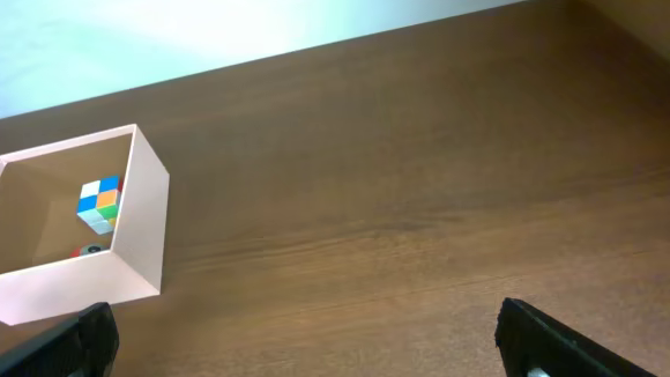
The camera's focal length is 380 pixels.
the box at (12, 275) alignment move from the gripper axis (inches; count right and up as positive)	(-10.8, -6.1)
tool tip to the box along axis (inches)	8.5
